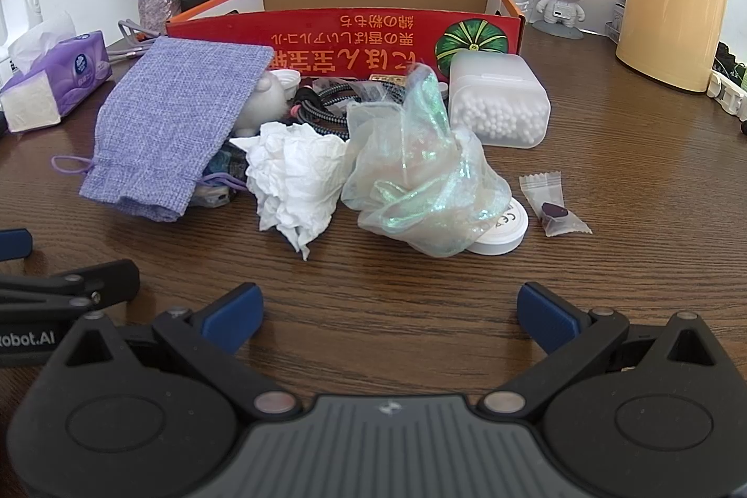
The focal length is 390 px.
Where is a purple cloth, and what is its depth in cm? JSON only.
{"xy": [173, 111], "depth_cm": 20.2}
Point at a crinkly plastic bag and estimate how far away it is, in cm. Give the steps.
Pixel: (423, 185)
Edges: (366, 103), (463, 249)
Apparent size = √((463 - 366)² + (249 - 103)²) = 175 px
Real size ≈ 7.3 cm
Distance from the camera = focal length × real size / apparent size = 390 × 7.3 / 175 = 16.3 cm
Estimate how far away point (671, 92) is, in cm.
36.4
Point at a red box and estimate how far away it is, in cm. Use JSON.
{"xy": [359, 28], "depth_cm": 29.3}
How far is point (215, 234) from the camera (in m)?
0.187
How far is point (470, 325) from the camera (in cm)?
14.7
